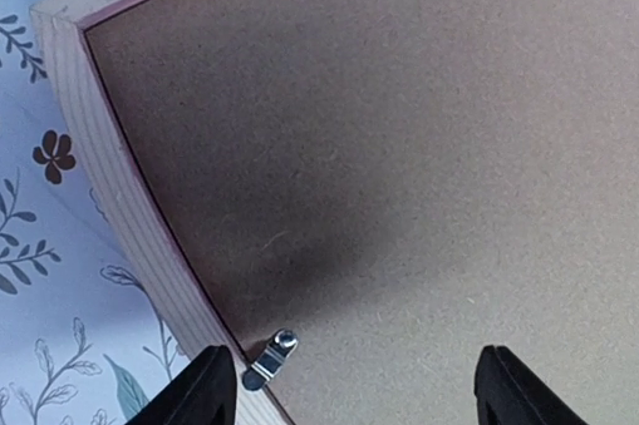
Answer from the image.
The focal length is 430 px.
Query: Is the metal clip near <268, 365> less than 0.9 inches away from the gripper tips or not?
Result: no
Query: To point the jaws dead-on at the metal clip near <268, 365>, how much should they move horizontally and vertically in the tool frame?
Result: left 1.1 inches; down 1.1 inches
